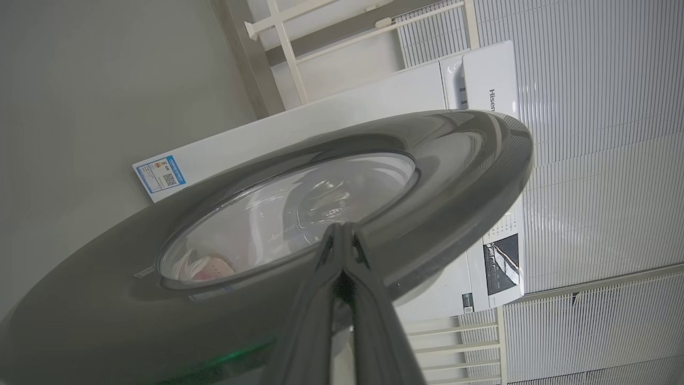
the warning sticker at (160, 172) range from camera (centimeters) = 57.0
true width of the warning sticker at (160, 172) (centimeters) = 6.5
